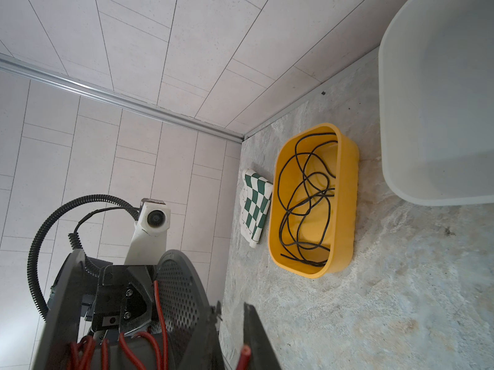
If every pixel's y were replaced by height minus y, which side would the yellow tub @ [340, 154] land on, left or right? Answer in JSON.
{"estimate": "right"}
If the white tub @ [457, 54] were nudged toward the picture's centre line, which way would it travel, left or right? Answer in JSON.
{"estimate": "left"}
